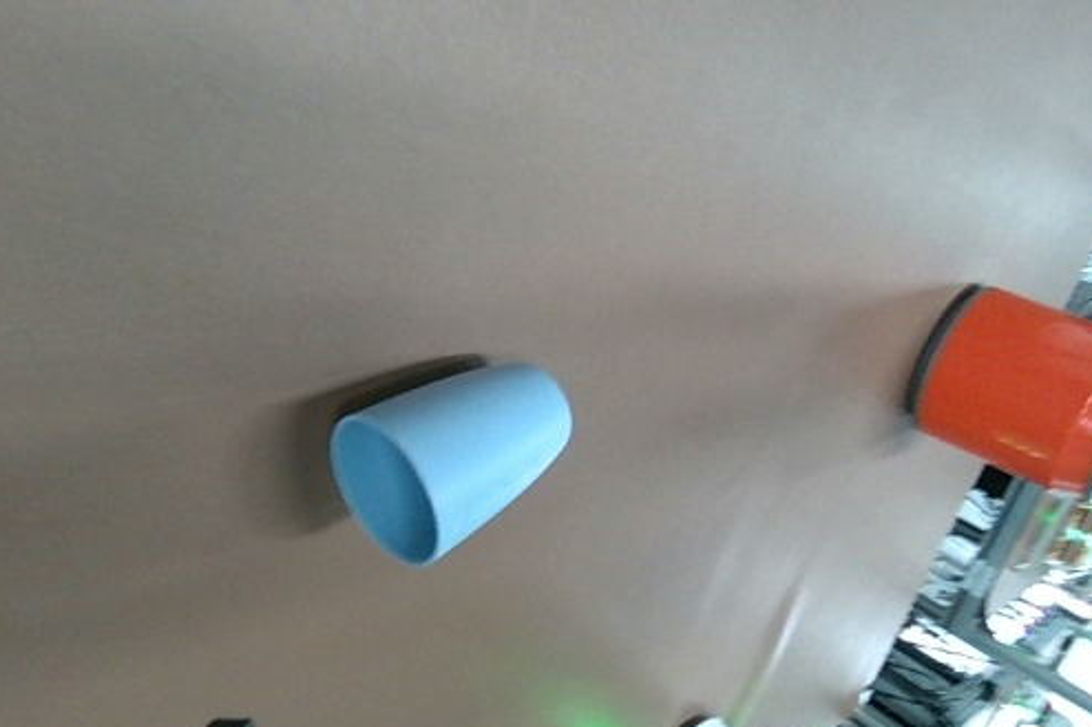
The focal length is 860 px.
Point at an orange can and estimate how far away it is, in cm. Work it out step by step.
Pixel: (1026, 385)
Opposite edges: (1009, 470), (1067, 313)
Size in the image = sqrt((1067 - 1009)^2 + (470 - 313)^2) = 167 px
True size: about 17.5 cm
Distance = focal length * true size / size in the image = 860 * 17.5 / 167 = 90.1 cm
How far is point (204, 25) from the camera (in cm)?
29.3
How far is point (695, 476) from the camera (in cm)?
69.6
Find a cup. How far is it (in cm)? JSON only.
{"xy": [436, 458], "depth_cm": 38.0}
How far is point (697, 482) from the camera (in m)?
0.706
